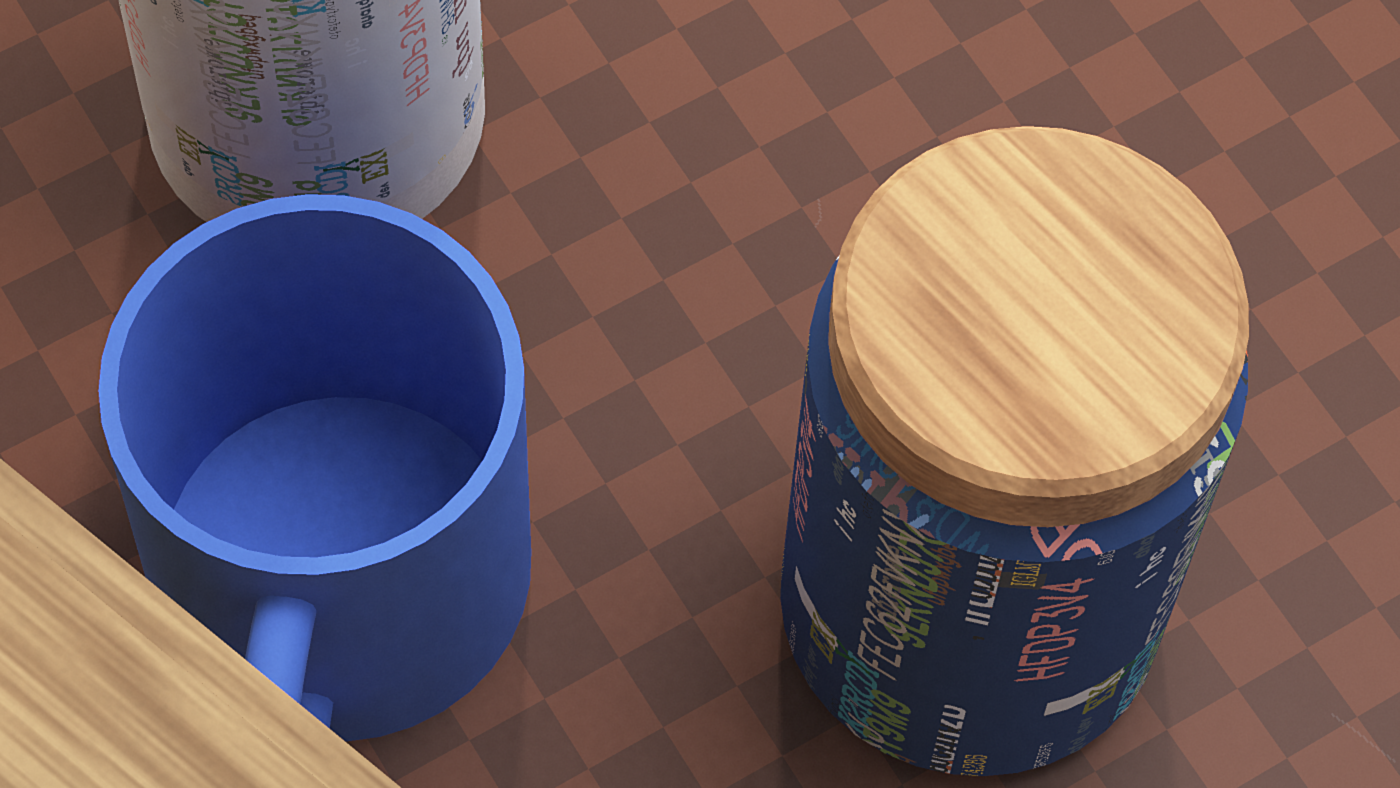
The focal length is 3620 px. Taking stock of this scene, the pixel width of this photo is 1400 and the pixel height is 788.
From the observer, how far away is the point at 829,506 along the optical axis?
22.99 inches

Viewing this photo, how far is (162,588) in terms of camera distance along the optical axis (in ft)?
2.037

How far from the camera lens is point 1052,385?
0.549 m

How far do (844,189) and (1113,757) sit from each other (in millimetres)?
126

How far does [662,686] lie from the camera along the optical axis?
2.155ft

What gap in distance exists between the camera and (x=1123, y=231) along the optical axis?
0.561 m

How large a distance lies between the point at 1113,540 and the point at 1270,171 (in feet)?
0.556

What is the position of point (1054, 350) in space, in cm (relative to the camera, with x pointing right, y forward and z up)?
(5.4, 55.2, 0.7)

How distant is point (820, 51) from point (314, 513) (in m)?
0.140

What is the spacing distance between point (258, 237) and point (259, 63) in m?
0.035

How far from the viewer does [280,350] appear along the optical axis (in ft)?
2.148

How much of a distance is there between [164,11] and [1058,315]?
0.174 meters

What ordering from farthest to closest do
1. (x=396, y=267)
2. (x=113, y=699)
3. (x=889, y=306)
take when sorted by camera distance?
(x=396, y=267), (x=889, y=306), (x=113, y=699)

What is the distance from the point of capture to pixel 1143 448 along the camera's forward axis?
54.5cm

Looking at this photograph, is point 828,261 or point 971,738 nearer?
point 971,738

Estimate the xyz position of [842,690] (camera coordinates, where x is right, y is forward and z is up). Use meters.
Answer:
(0.025, 0.636, -0.052)

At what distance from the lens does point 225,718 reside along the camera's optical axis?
308 mm

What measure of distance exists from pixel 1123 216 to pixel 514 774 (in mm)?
163

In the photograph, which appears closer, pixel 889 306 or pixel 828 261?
pixel 889 306

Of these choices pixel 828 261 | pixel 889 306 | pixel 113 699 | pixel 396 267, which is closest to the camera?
pixel 113 699

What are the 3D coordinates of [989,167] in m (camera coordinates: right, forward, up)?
(0.045, 0.566, 0.035)

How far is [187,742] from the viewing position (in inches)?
12.09

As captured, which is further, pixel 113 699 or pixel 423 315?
pixel 423 315
